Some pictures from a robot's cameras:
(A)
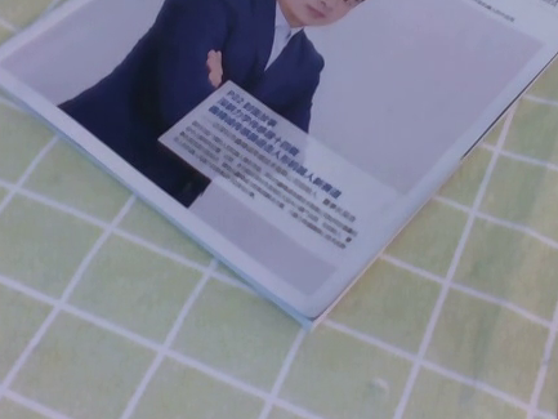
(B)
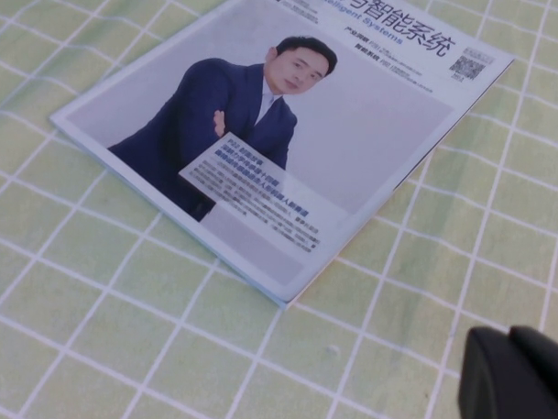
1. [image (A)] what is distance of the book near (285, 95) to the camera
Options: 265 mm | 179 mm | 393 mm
393 mm
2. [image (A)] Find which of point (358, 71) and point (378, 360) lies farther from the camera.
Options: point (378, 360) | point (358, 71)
point (358, 71)
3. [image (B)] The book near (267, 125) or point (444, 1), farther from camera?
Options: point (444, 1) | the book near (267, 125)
point (444, 1)
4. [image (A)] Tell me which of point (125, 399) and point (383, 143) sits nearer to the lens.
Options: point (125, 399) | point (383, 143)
point (125, 399)
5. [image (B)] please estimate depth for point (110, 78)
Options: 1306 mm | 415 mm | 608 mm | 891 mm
415 mm
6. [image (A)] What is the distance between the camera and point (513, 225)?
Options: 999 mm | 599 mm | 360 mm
360 mm
